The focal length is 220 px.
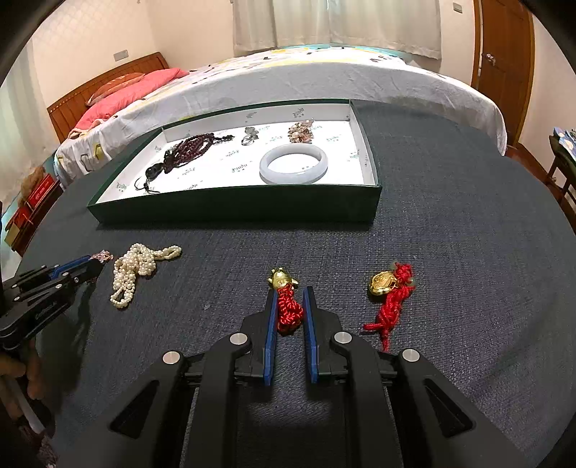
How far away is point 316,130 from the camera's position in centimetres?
26.8

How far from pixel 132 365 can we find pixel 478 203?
0.334 meters

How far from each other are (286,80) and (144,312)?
1.630ft

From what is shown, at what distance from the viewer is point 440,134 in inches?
10.83

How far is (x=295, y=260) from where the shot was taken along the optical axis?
14.9 centimetres

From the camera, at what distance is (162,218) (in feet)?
0.611

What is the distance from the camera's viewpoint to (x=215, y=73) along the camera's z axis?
64.9cm

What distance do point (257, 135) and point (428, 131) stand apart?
0.274 metres

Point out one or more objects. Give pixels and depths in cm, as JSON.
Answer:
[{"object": "red-corded charm", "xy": [286, 305], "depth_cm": 11.4}]

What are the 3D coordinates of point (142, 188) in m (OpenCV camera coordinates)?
(-0.200, -0.072, 0.243)

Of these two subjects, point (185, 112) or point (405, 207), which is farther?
point (185, 112)

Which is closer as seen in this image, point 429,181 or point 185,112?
point 429,181

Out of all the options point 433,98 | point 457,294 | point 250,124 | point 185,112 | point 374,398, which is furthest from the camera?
point 185,112

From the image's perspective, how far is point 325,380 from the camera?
6.1cm

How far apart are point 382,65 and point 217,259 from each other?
1.660 feet

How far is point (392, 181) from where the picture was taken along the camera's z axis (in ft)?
0.630

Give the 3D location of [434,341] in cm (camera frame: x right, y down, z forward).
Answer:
(8.4, 5.9, 10.0)

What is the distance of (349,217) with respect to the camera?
0.159 metres
